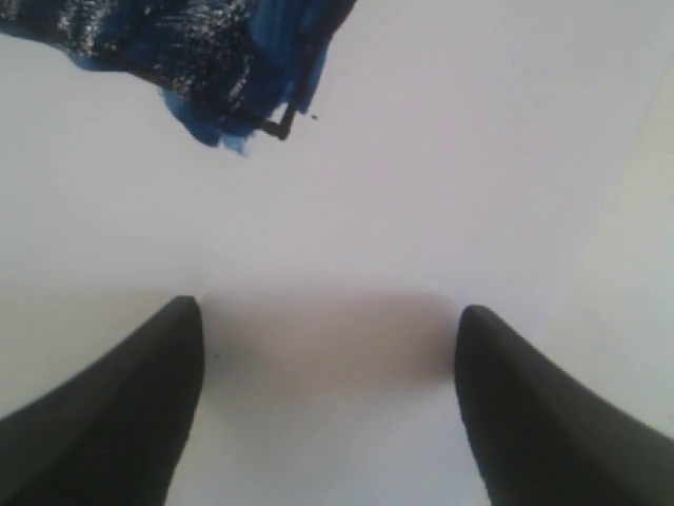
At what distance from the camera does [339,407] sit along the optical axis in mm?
130

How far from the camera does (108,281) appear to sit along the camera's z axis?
126mm

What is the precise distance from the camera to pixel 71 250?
0.125 metres

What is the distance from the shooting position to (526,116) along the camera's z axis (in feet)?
0.424

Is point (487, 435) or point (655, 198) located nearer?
point (487, 435)

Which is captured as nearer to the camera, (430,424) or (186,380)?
(186,380)

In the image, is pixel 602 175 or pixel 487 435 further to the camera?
pixel 602 175

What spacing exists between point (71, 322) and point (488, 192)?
10.6 centimetres

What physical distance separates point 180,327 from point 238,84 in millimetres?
56

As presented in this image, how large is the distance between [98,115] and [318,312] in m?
0.071

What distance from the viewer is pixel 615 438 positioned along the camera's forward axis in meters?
0.072

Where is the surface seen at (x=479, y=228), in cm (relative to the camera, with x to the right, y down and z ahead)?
(3.6, -0.1, 13.0)

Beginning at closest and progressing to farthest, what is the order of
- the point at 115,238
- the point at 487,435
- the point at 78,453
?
the point at 78,453, the point at 487,435, the point at 115,238

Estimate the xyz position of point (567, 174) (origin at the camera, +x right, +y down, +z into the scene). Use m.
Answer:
(0.058, -0.014, 0.130)

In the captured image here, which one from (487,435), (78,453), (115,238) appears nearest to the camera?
(78,453)

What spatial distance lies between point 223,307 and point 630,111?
0.367 feet

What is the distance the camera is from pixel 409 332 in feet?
0.427

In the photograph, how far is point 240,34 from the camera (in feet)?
0.383

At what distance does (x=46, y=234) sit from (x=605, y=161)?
0.137 meters

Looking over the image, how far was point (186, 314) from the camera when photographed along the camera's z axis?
10.7 centimetres

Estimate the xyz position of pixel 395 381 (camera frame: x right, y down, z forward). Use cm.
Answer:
(1.5, 3.8, 13.1)

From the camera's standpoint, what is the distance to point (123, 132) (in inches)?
4.90

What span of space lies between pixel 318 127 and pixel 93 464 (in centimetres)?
8.6
